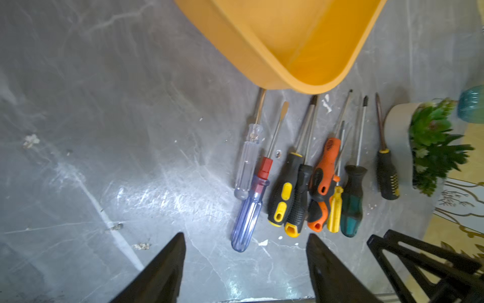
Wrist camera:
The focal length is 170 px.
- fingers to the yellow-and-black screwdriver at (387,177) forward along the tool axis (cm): 19.0
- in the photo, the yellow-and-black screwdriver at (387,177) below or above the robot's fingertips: above
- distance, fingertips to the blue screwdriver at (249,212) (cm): 9.4
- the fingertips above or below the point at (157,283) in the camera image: above
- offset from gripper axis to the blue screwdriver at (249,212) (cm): right: 0.7, then down: 5.7
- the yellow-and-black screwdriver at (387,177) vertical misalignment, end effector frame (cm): down: 9.8
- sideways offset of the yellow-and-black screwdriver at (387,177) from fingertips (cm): right: 26.4
